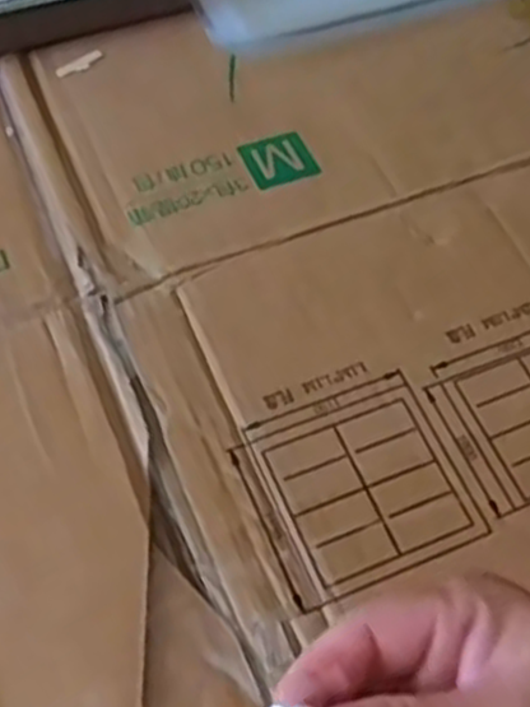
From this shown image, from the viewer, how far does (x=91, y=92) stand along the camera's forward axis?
1.721 feet

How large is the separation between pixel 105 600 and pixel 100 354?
4.35 inches

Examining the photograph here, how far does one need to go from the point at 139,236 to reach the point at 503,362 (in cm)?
17.9

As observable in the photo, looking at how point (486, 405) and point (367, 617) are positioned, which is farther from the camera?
point (486, 405)

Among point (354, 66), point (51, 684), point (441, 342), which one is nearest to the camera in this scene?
point (51, 684)

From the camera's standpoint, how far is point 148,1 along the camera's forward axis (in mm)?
553

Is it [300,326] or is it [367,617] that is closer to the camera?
[367,617]

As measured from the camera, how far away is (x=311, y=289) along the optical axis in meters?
0.443

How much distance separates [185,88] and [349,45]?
9.8cm

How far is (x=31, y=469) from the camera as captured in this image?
1.305 ft

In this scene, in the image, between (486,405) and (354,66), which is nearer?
(486,405)

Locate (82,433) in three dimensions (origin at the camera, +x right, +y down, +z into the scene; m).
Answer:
(-0.075, 0.033, 0.407)

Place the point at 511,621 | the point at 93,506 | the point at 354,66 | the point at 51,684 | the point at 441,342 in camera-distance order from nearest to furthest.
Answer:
the point at 511,621 < the point at 51,684 < the point at 93,506 < the point at 441,342 < the point at 354,66

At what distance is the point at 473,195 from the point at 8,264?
0.225 meters

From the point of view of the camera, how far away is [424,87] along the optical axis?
1.711 ft

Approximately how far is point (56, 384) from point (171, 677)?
133mm

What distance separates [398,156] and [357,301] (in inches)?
3.60

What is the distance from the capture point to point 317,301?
44.0cm

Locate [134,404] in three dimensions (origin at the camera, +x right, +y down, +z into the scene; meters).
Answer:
(-0.055, 0.021, 0.415)

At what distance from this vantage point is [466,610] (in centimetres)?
27.4

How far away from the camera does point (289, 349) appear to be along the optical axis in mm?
427

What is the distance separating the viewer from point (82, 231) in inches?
18.40

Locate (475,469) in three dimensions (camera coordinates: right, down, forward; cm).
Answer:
(8.7, 4.8, 40.0)
